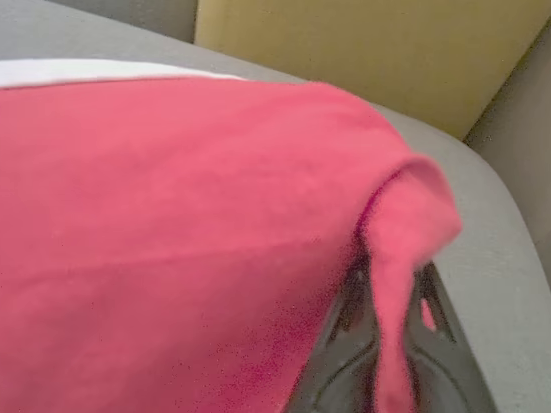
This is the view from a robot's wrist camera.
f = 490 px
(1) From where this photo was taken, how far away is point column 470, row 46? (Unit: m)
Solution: I'd say 0.436 metres.
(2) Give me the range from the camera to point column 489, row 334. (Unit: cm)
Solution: Depth: 29.1 centimetres.
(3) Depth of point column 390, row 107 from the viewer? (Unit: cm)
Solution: Roughly 48.8 centimetres from the viewpoint.
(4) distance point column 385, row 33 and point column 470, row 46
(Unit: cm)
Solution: 8.3 centimetres or so.
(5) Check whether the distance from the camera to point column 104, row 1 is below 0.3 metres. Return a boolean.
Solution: False
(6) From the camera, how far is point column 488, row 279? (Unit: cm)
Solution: Around 32.7 centimetres.
